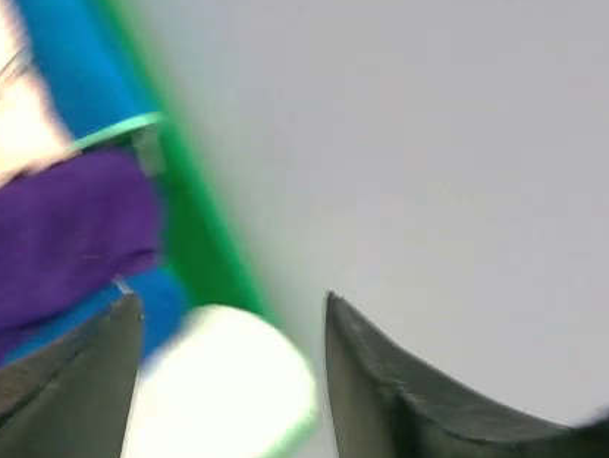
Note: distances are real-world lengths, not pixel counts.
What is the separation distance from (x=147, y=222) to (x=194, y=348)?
8.1 centimetres

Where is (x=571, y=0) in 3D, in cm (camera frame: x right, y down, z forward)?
(10.1, -8.6, 22.8)

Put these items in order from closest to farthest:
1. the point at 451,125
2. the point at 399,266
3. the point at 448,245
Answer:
the point at 451,125 → the point at 448,245 → the point at 399,266

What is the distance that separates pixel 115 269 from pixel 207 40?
14.1 centimetres

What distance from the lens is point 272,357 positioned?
0.354 meters

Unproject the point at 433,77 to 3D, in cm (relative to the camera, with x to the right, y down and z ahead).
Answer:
(5.8, -6.9, 27.0)

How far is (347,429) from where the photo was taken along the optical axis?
0.114 metres

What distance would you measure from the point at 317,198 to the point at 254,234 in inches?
2.36

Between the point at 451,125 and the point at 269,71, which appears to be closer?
the point at 451,125

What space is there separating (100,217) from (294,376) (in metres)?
0.154

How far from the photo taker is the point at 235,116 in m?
0.344

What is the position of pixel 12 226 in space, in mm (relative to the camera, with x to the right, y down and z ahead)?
(-139, -1, 263)

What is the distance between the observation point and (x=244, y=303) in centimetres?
37.9

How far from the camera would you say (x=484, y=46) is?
25.2 cm

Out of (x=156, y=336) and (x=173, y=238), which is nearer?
(x=156, y=336)

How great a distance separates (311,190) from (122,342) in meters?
0.221

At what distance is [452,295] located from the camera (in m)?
0.316

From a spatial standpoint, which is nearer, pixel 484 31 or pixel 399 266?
pixel 484 31

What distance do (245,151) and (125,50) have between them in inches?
3.65

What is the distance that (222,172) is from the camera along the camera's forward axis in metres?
0.369

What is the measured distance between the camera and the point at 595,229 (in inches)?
10.29

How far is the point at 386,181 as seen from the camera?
0.307m

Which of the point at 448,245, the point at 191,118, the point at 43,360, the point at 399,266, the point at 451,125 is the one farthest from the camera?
the point at 191,118
